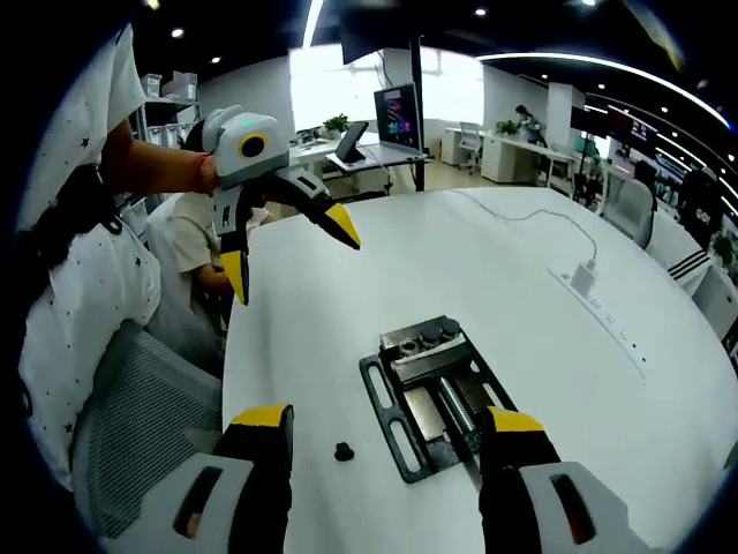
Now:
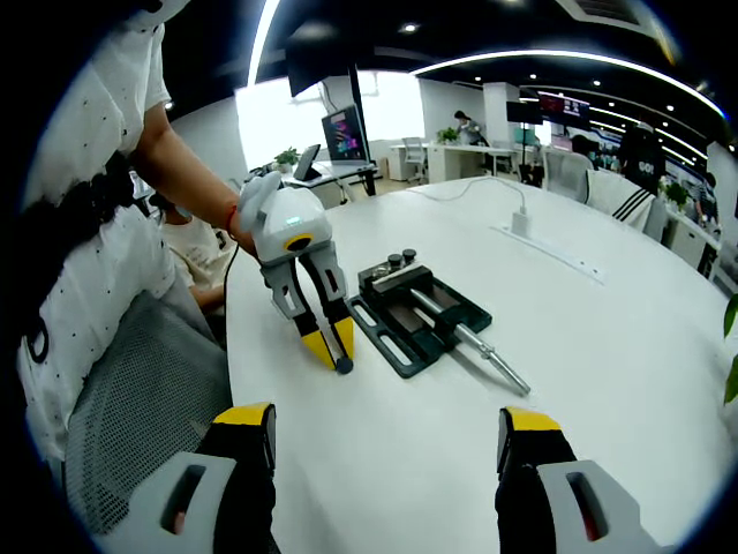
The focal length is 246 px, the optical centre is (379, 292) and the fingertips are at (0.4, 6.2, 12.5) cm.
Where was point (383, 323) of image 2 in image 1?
[399, 407]
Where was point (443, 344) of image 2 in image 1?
[456, 459]
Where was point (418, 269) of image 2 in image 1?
[456, 349]
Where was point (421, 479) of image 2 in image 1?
out of view
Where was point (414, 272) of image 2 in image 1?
[450, 355]
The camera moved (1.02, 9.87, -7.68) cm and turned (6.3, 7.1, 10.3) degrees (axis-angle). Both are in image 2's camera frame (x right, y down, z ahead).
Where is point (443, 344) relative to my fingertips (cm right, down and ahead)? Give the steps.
Same point in image 1: (456, 459)
Lens distortion: too large to triangulate
Estimated depth ≈ 24.2 cm
Right of the camera ≈ 6.6 cm
Down from the camera ≈ 5.3 cm
From the fingertips = (right, down, depth) - fingertips = (6.6, 5.3, 24.2) - (0.4, 6.2, 12.5) = (6.2, -0.9, 11.7) cm
Is that point where the fingertips would close? no
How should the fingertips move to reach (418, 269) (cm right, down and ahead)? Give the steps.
Same point in image 1: (456, 349)
Lens distortion: small
Without the rotation = (456, 349) rotated by (-6.3, -7.1, -10.3) degrees = (437, 364)
Shift in y = 364 - 269 = 95 px
Pixels from centre = 364 - 292 = 72 px
Depth = (focal length · move down - pixels from centre · move ahead) / shift = (246 · 9.87 - 72 · (-7.68)) / 95 = (2428.02 - (-552.96)) / 95 = 2980.98 / 95 = 31.4 cm
Right of the camera = (x - centre x) · depth / focal length = (418 - 379) · 31.4 / 246 = 5.0 cm
Down from the camera = (y - centre y) · depth / focal length = (269 - 292) · 31.4 / 246 = -2.9 cm
From the fingertips = (right, down, depth) - fingertips = (5.0, -2.9, 31.4) - (0.4, 6.2, 12.5) = (4.6, -9.1, 18.9) cm
Is that point where the fingertips would close? no
